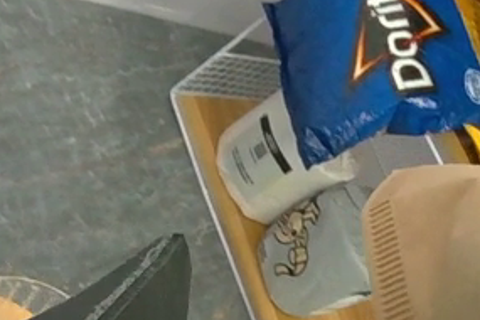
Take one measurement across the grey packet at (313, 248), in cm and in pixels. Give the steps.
Real size ≈ 10.7 cm
Endpoints: (313, 198), (315, 312)
Size in pixels = √((315 - 313)² + (312 - 198)²) = 114 px
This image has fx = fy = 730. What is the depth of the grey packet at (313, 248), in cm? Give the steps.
Distance = focal length · real size / size in pixels = 730 · 10.7 / 114 = 68.5 cm
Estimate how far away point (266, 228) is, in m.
0.723
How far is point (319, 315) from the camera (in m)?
0.733
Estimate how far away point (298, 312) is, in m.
0.693
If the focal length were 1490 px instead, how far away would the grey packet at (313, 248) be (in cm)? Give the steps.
Distance = focal length · real size / size in pixels = 1490 · 10.7 / 114 = 139.9 cm
